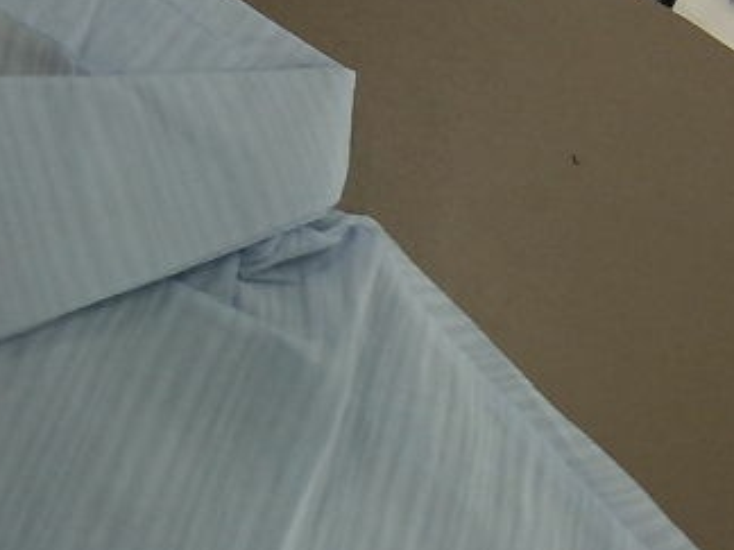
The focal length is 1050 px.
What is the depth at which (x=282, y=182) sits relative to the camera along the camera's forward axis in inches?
10.12

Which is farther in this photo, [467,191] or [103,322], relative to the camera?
[467,191]

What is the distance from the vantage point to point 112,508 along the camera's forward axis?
225mm

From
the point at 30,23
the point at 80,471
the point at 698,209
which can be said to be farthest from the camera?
the point at 698,209

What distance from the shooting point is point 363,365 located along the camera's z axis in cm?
25.9

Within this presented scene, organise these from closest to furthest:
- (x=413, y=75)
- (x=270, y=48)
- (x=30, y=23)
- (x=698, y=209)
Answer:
(x=30, y=23)
(x=270, y=48)
(x=413, y=75)
(x=698, y=209)

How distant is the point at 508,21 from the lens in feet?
1.06

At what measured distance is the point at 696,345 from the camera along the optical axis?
12.29 inches

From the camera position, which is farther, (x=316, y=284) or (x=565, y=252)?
(x=565, y=252)

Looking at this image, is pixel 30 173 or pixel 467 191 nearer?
pixel 30 173

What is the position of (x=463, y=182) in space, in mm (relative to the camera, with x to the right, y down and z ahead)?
(27, -26, 294)

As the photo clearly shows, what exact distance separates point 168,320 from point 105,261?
0.02m

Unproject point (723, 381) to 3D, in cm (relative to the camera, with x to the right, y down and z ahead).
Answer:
(10.7, 3.2, 31.2)

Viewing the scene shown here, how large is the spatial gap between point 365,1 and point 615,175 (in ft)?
0.30

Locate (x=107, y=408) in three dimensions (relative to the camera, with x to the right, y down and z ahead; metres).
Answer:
(-0.057, 0.029, 0.231)

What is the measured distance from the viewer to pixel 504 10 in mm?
323

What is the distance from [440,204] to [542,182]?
3.7 cm

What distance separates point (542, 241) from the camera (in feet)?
0.98

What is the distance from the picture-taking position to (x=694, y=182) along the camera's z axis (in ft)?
1.10

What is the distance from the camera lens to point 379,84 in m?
0.29

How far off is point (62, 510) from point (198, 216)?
72mm

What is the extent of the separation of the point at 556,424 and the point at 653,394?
0.04 metres

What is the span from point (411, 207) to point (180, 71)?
0.07m
